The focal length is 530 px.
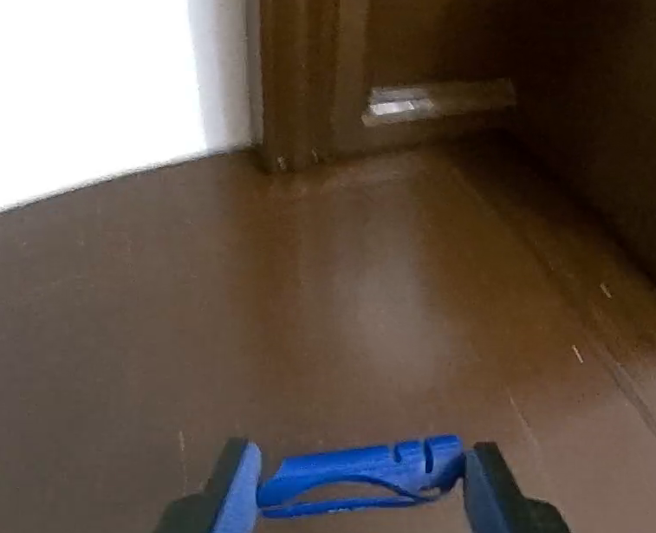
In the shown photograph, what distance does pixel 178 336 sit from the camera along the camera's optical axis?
217 mm

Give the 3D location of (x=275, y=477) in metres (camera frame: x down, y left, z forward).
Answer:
(0.051, 0.013, 0.122)

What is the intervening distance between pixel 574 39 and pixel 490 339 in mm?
186

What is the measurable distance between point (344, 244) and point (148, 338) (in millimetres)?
102

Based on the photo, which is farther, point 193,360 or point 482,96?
point 482,96

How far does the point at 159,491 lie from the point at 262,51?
204 millimetres

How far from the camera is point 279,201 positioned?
28.3 cm

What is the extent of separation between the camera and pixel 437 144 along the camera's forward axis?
1.075 feet

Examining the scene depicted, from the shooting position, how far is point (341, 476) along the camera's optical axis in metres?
0.12

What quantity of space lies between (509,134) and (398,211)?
12.0 centimetres

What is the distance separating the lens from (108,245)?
259 mm

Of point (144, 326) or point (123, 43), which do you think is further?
point (123, 43)

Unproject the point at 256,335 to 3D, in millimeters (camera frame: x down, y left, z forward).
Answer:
(28, 30, 219)

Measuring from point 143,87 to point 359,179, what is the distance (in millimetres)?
133

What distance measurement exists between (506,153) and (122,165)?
23.8cm

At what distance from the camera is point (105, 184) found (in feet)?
0.98

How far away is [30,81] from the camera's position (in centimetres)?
24.4

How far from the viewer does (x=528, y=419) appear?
0.622 ft

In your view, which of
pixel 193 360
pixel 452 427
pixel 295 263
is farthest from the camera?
pixel 295 263

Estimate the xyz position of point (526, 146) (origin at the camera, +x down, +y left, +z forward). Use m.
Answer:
(-0.081, -0.130, 0.330)

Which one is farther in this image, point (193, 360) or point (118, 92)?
point (118, 92)

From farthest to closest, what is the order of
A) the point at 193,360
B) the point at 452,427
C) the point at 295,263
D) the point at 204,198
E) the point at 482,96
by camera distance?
the point at 482,96 > the point at 204,198 > the point at 295,263 > the point at 193,360 > the point at 452,427

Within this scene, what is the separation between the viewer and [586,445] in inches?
7.10
